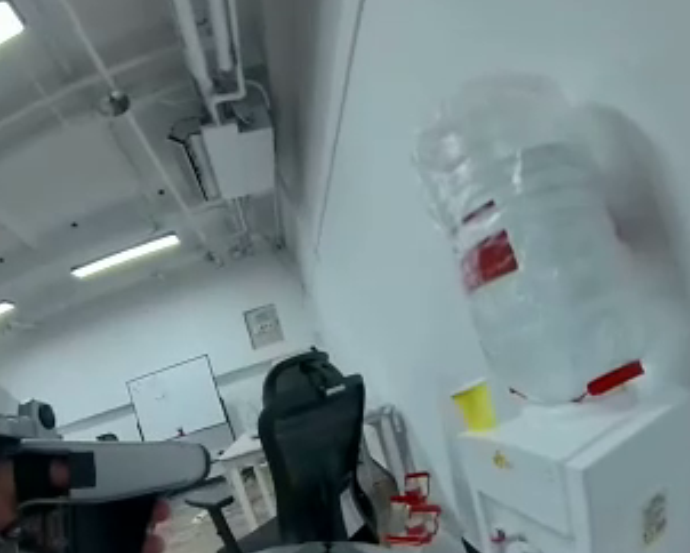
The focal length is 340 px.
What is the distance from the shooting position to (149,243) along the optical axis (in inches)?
128.99

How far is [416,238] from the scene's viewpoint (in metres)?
1.238

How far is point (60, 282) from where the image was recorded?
3786 millimetres

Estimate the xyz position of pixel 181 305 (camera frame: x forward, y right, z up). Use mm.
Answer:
(4488, -2236, -319)

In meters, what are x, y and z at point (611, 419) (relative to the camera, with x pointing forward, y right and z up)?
(0.336, 0.329, -0.154)

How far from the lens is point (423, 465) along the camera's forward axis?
160.5cm

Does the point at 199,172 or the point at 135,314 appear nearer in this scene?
the point at 199,172

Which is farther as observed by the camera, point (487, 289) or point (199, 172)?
point (199, 172)

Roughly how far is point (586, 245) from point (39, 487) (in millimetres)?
564

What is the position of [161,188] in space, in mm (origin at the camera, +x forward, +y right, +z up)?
(3515, -1926, 1010)

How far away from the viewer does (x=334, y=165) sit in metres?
1.996

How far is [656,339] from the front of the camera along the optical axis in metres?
0.374

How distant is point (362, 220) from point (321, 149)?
2.216ft

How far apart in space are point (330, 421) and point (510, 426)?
717 millimetres

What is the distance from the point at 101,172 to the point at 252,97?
1.660 meters

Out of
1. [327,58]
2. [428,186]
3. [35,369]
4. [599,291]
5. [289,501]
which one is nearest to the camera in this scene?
[599,291]

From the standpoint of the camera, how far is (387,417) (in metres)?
1.803

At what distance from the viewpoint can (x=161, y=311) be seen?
4.409 meters

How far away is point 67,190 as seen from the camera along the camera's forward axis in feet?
9.425

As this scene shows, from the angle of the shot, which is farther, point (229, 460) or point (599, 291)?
point (229, 460)

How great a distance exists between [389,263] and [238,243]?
3.496 metres

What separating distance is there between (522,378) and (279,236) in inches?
183.65

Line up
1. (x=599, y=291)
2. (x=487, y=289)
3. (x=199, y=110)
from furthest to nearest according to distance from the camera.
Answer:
(x=199, y=110) > (x=487, y=289) > (x=599, y=291)
